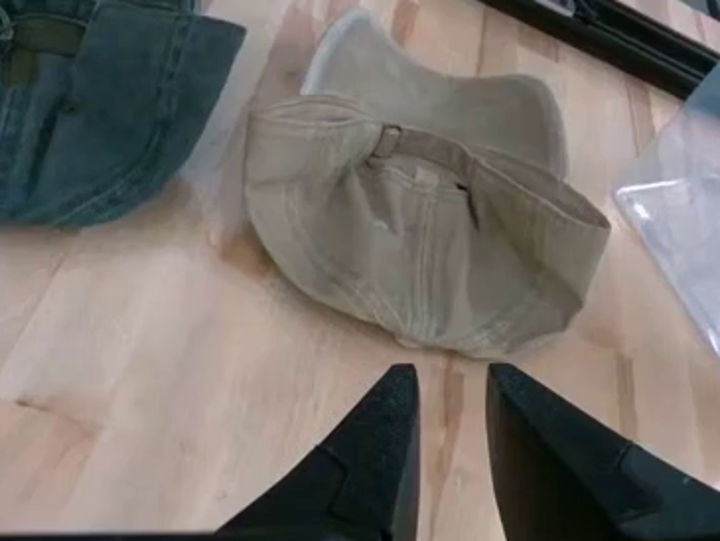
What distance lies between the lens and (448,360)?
0.33 metres

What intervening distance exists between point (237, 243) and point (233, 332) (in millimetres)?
50

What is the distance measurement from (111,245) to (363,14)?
0.21 m

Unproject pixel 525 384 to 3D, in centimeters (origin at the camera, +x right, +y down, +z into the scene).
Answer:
(2.5, 1.7, 9.4)

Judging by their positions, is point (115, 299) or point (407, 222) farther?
point (407, 222)

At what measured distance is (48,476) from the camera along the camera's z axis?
0.24 metres

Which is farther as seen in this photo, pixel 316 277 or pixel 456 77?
pixel 456 77

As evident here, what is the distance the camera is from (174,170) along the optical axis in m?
0.30

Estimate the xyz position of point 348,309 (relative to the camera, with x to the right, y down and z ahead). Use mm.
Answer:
(-5, 19, 308)

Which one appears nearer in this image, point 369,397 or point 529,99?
point 369,397

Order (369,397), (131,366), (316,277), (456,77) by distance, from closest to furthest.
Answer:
(369,397) < (131,366) < (316,277) < (456,77)

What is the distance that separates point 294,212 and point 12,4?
175mm

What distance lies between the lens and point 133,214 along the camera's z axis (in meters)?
0.32

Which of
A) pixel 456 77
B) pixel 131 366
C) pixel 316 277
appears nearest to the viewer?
pixel 131 366

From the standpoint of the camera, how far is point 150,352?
283mm

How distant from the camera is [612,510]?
0.195 ft

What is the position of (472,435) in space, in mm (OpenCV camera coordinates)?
(56, 82, 313)

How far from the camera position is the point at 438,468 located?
0.974 feet

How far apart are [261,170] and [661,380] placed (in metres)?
0.27

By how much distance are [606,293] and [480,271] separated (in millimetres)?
105

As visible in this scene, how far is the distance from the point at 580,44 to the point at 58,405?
49.4 centimetres

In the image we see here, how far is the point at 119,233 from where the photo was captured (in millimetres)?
309

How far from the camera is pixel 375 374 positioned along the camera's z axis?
314mm
